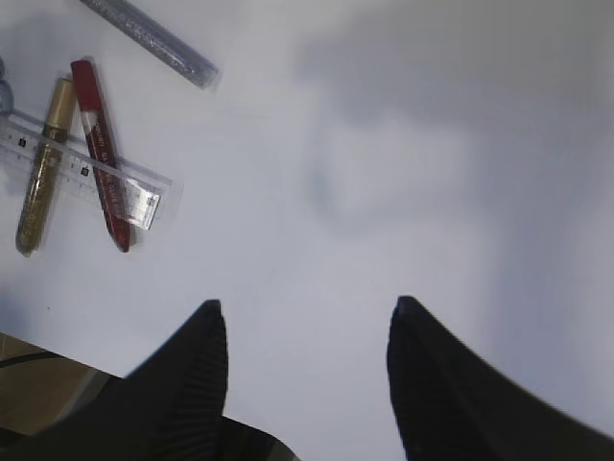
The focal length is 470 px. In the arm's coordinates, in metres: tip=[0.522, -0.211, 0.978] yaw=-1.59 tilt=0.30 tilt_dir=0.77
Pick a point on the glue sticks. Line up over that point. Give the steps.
Glue sticks: at (101, 148)
Going straight down, the gripper lands at: (362, 191)
Gap right in the picture ≈ -0.175 m
Gap up in the picture ≈ 0.025 m
Picture right, in the arm's axes = (cos(yaw), sin(yaw)) = (cos(-1.59), sin(-1.59)) = (-0.019, -1.000)
Picture up, in the arm's axes = (-sin(yaw), cos(yaw)) = (1.000, -0.019)
Move = gap right × picture right + gap up × picture up = -0.175 × (-0.019, -1.000) + 0.025 × (1.000, -0.019) = (0.028, 0.175) m
Goal = tip + move = (0.522, -0.211) + (0.028, 0.175) = (0.550, -0.036) m
Length of the move = √(0.028² + 0.175²) = 0.177 m
Lined up already (within 0.02 m)? 0.177 ≥ 0.02, so no
